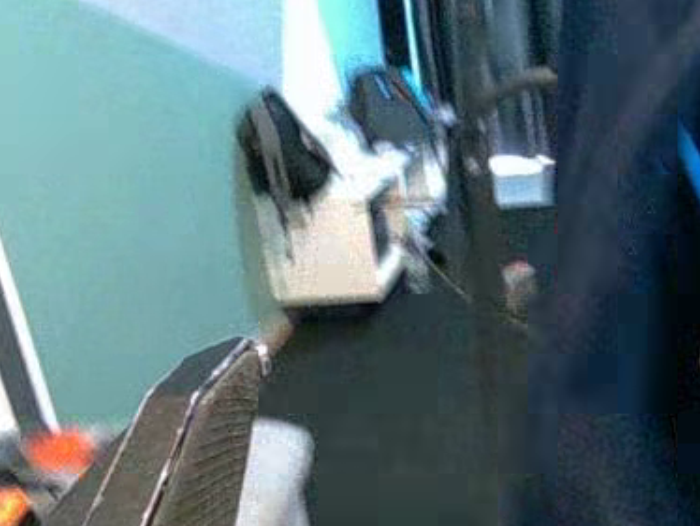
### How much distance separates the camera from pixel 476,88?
The depth is 639 millimeters.

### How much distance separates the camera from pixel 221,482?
The depth is 91 millimeters.

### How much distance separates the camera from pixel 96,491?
The depth is 77 millimeters.

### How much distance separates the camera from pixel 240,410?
The depth is 99 millimeters.

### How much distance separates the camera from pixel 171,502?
The depth is 77 millimeters.

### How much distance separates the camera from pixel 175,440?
The depth is 81 millimeters.

